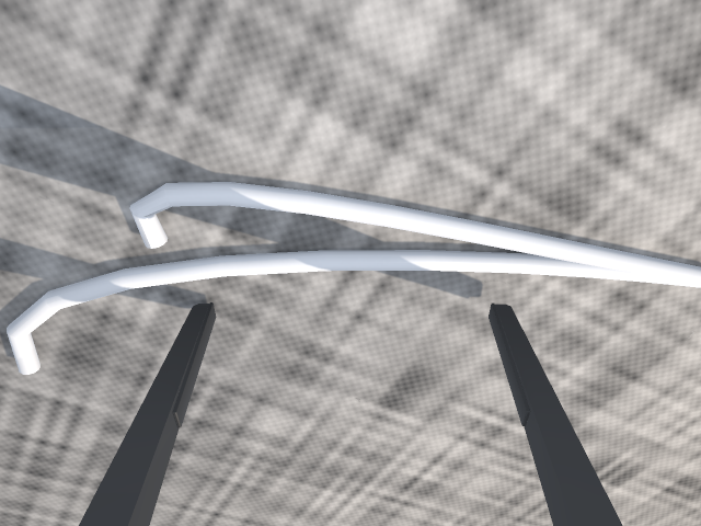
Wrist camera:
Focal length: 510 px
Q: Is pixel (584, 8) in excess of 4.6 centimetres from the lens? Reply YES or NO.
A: YES
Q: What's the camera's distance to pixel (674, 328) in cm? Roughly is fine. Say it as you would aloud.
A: fourteen centimetres
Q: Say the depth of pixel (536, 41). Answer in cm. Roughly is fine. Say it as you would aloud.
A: nine centimetres
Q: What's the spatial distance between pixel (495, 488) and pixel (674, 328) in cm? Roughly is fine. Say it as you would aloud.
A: eight centimetres
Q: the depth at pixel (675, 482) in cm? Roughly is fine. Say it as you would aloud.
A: eighteen centimetres
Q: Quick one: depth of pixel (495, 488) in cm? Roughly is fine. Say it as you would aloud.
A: eighteen centimetres
